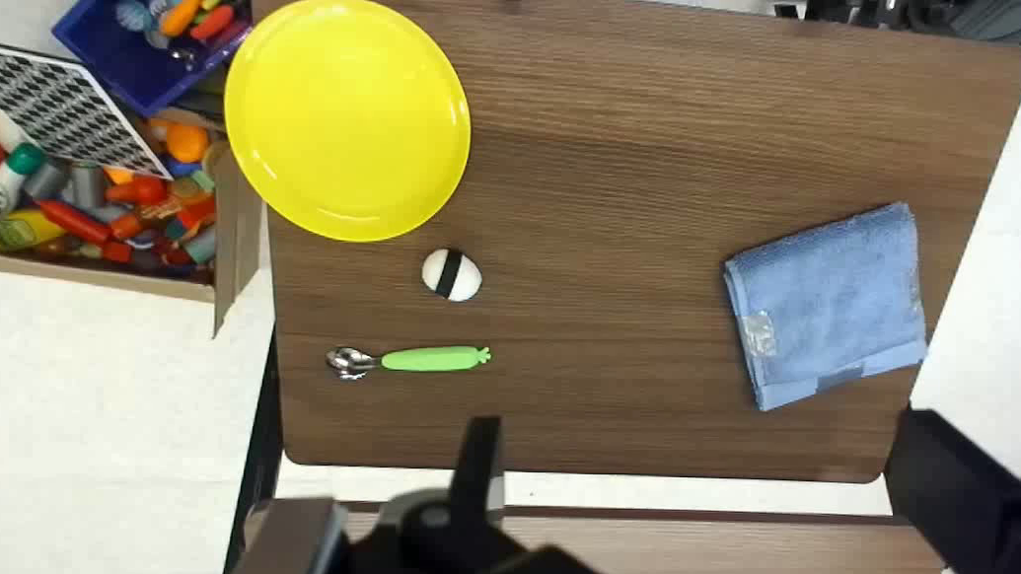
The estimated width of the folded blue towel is 171 millimetres.
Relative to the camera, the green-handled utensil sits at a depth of 661 millimetres.
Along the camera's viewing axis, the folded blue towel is 655 millimetres out.
